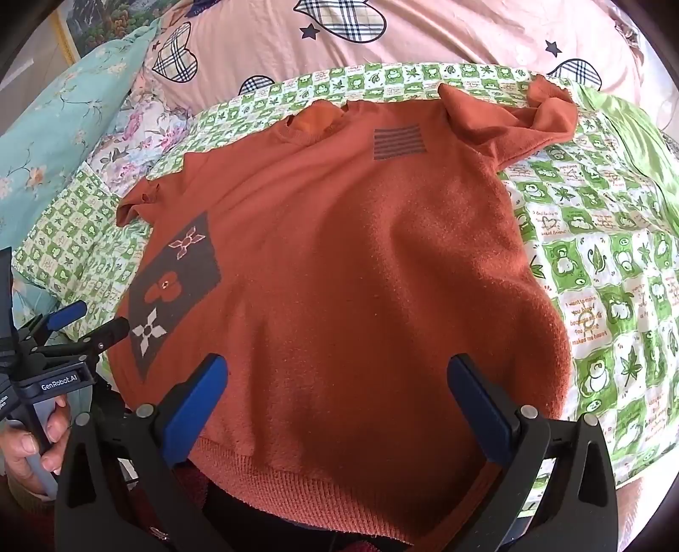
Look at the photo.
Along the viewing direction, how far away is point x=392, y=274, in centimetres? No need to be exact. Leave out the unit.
18
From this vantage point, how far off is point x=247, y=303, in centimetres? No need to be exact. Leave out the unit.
22
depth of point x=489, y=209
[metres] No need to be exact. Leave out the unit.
0.19
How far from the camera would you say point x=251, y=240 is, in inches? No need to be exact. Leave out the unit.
11
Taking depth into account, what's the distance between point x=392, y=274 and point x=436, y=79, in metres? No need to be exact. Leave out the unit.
0.47
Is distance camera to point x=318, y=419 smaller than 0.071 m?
nope
